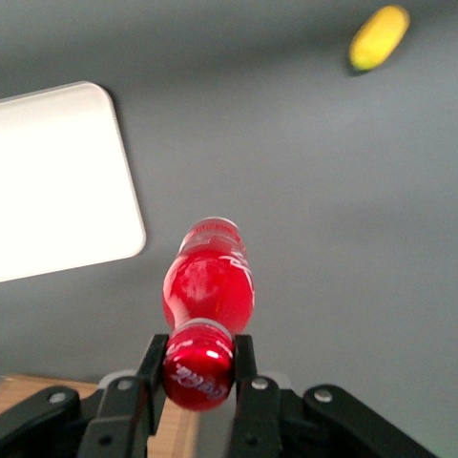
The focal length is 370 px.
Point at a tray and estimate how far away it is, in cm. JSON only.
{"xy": [16, 186], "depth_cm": 55.0}
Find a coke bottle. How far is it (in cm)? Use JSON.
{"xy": [208, 279], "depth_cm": 17.6}
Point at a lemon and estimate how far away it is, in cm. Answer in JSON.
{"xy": [378, 36], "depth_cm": 45.2}
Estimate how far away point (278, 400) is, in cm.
10.2
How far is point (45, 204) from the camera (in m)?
0.554
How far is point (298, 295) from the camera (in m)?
0.582
